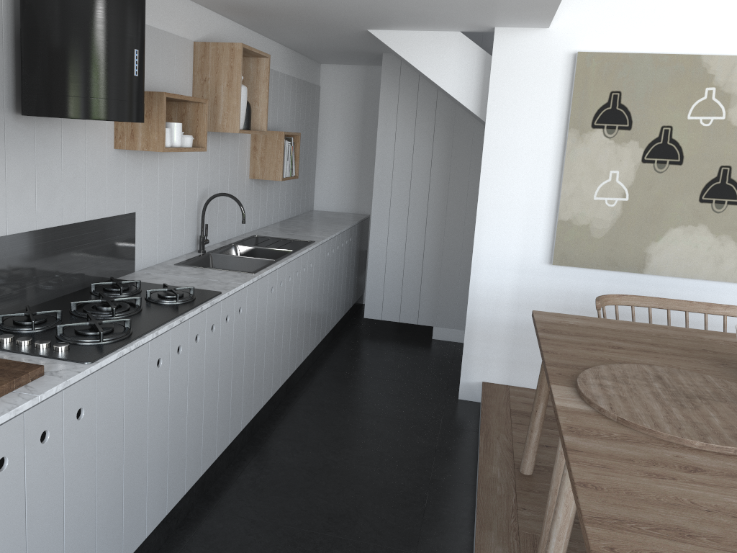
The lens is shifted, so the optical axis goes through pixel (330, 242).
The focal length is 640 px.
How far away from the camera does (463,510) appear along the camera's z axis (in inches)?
112

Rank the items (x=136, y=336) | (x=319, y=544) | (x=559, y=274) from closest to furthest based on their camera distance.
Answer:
(x=136, y=336) → (x=319, y=544) → (x=559, y=274)

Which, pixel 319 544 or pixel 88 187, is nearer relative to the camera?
pixel 319 544

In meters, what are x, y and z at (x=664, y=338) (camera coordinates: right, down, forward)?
(1.33, 0.38, 2.54)

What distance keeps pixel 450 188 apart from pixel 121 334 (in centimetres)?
346

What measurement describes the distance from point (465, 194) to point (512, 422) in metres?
2.11

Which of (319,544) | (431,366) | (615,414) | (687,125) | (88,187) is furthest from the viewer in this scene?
(431,366)

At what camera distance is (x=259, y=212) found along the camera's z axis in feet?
15.7

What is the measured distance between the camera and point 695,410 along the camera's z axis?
1.78 meters

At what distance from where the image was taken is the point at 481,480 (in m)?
2.83

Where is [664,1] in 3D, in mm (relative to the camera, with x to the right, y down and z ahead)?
(1815, -1318, 3476)

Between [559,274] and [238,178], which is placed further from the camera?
[238,178]

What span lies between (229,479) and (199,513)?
0.28 meters

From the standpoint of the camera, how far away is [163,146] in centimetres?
282

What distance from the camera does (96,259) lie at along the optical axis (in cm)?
282

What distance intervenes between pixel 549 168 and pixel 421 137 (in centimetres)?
151

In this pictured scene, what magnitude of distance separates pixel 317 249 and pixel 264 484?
1771 mm

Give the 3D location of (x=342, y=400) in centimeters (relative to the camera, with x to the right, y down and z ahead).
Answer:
(7, 98, 394)

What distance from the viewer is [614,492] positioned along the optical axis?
136 cm

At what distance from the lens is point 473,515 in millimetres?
2800

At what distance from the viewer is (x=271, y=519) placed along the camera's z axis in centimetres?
268

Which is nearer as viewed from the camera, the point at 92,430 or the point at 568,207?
the point at 92,430

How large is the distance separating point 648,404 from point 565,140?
87.3 inches
